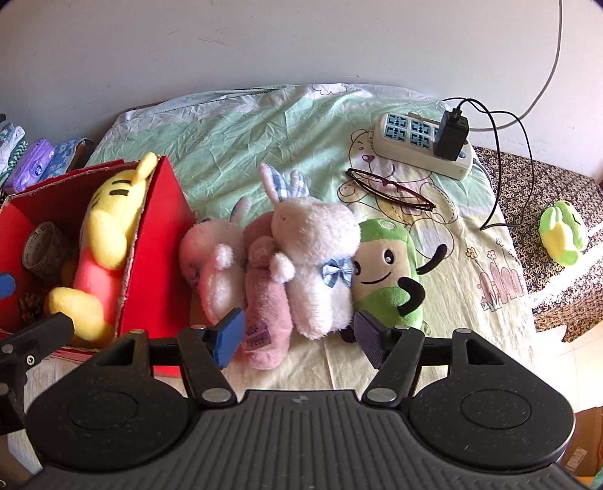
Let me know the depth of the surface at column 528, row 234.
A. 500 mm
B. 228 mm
A
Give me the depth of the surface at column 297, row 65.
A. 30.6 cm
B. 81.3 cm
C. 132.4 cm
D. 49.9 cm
D
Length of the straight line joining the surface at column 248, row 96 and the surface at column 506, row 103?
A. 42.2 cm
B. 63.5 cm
B
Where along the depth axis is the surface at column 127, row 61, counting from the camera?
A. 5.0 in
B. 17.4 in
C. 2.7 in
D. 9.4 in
B
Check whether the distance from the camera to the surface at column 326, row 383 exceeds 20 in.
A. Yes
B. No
B
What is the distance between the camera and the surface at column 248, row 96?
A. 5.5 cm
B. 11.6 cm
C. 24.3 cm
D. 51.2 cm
D
